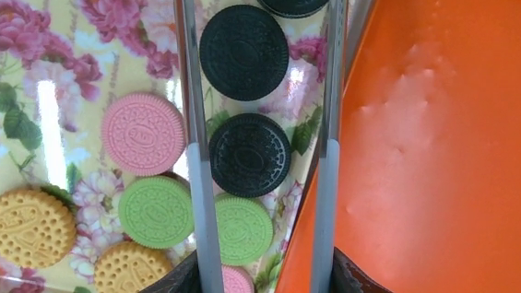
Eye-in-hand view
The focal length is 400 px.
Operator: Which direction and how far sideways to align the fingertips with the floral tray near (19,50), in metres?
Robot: Roughly 0.13 m left for the floral tray near (19,50).
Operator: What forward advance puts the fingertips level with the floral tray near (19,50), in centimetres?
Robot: I'd say 11 cm.
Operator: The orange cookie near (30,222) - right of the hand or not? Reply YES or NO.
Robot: NO
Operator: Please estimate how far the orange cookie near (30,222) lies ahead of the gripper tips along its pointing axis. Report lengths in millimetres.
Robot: Still 54 mm.
